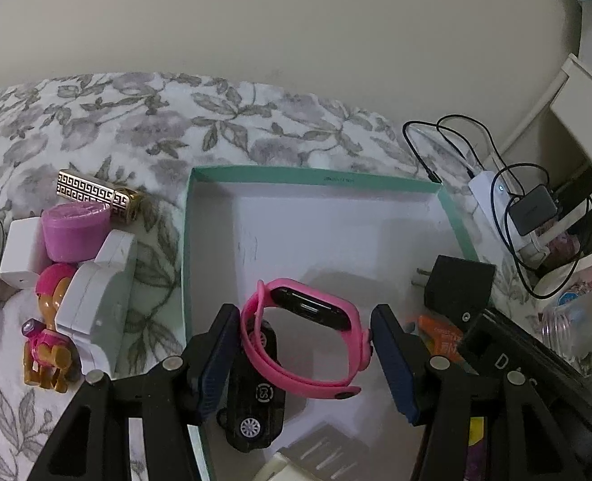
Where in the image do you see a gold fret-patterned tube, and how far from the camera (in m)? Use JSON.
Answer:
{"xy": [97, 195], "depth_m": 0.159}

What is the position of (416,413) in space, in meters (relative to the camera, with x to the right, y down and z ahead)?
(0.033, 0.048, 0.061)

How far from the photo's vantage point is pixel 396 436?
5.63 inches

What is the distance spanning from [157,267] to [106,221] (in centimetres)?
4.6

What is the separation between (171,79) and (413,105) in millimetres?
349

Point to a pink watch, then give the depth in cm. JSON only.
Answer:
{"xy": [305, 334], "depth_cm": 16.7}

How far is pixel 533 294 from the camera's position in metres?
0.24

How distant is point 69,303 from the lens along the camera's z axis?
0.296 ft

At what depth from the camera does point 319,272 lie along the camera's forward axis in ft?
0.63

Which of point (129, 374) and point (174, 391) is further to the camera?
point (129, 374)

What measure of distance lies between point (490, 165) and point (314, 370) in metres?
0.50

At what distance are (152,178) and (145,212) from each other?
0.03 m

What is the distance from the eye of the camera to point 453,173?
0.32m

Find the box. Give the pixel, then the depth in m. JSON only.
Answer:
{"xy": [318, 175], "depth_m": 0.207}

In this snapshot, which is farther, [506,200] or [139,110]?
[506,200]

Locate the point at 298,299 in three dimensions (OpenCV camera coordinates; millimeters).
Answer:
(1, 26, 118)

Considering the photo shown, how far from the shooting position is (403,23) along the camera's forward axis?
0.842 ft

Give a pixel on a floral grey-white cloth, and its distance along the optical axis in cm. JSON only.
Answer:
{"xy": [124, 110], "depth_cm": 22.6}

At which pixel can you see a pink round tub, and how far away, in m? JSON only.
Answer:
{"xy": [75, 231], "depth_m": 0.122}

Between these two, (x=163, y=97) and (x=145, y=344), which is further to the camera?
(x=163, y=97)

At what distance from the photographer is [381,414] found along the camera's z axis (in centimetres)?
15.0

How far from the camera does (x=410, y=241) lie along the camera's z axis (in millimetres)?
230
